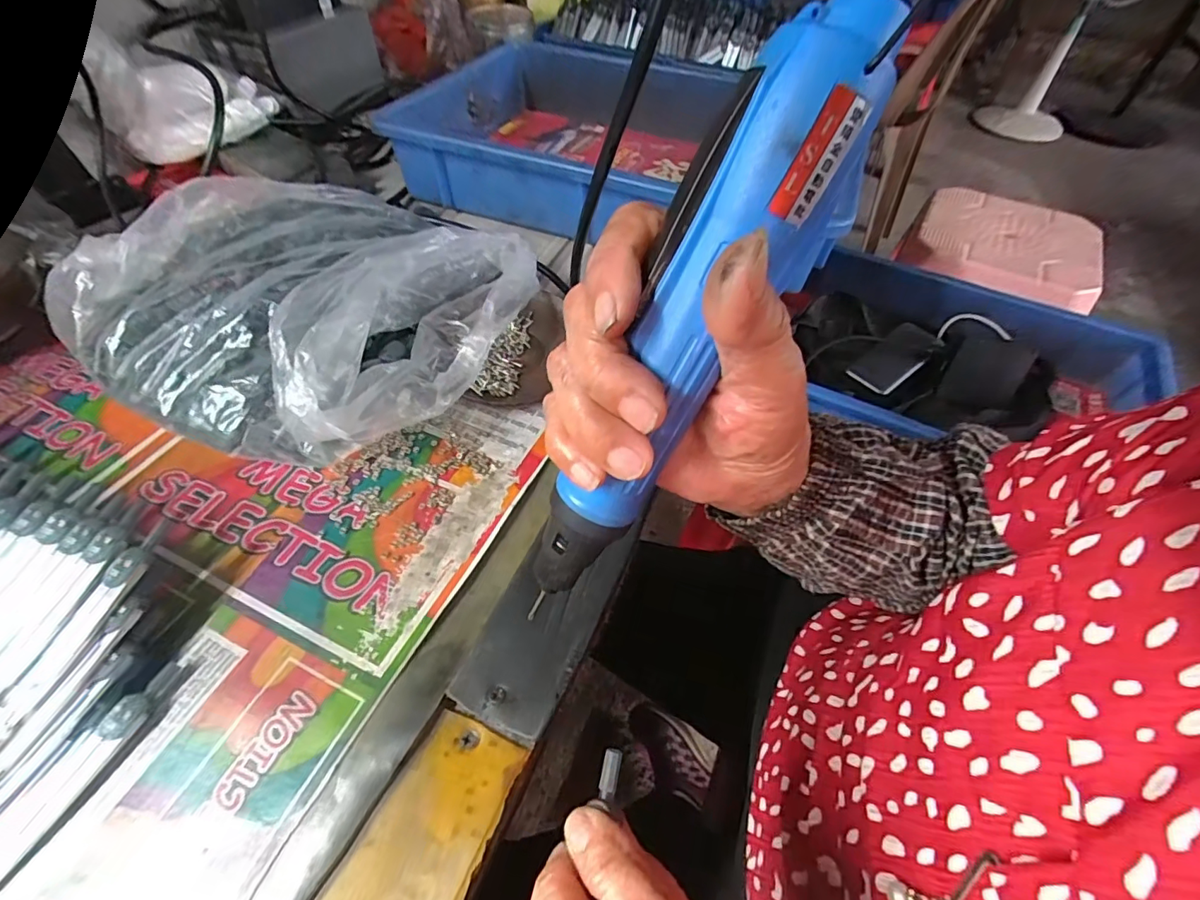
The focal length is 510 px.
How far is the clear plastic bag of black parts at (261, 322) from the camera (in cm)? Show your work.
Opposite edges: (45, 279), (488, 353)
True span ≈ 32.2 cm
Span in the image = √((488 − 45)² + (353 − 279)²) = 449 px
Distance from the camera = focal length × true span / span in the image = 510 × 32.2 / 449 = 36.6 cm
